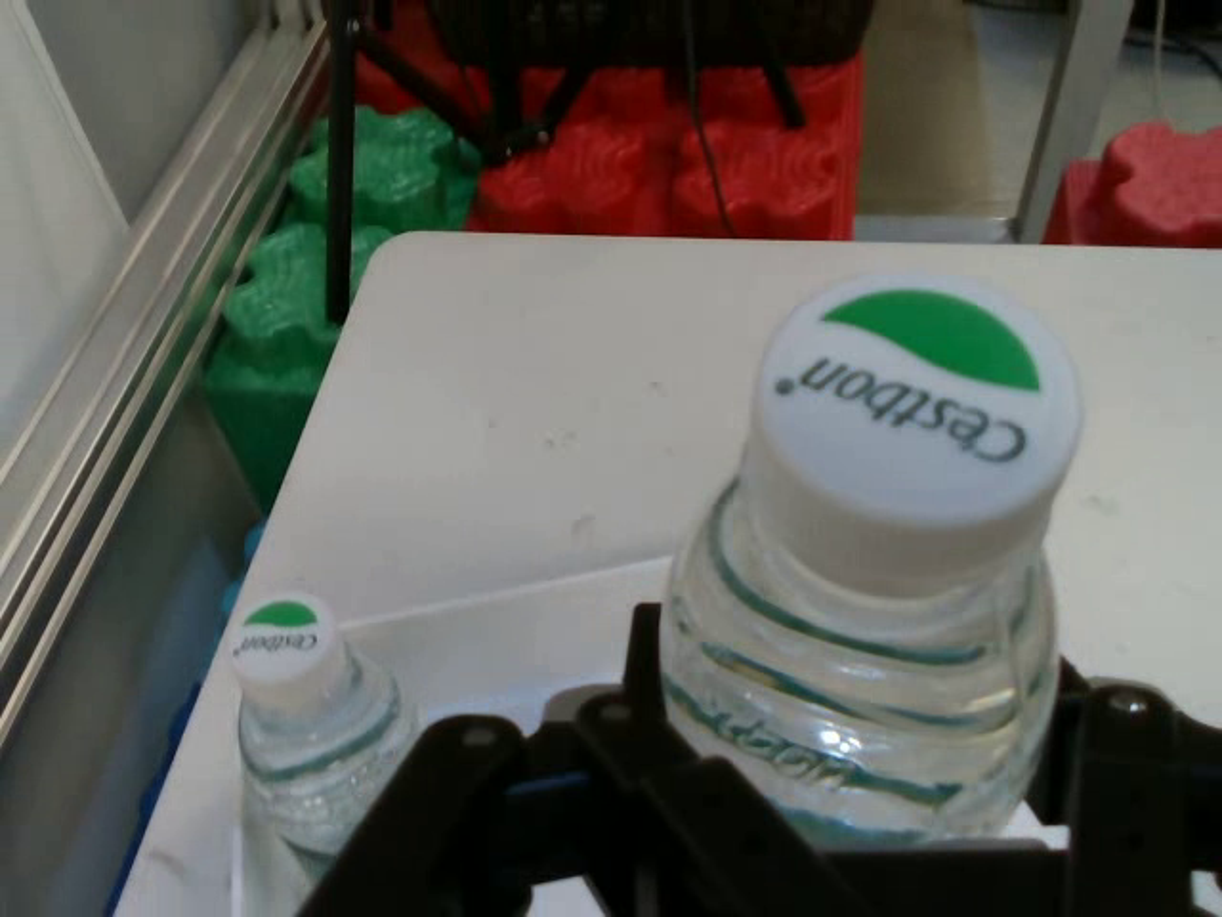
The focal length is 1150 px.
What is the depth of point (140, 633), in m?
0.891
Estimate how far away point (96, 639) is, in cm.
82.7
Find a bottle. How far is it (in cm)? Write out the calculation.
Location: (325, 717)
Edge pixels: (246, 777), (368, 659)
Size in the image = sqrt((368 - 246)^2 + (777 - 659)^2) = 170 px
Real size ≈ 5.4 cm
Distance = focal length * real size / size in the image = 1150 * 5.4 / 170 = 36.5 cm
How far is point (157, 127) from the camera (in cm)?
88.0
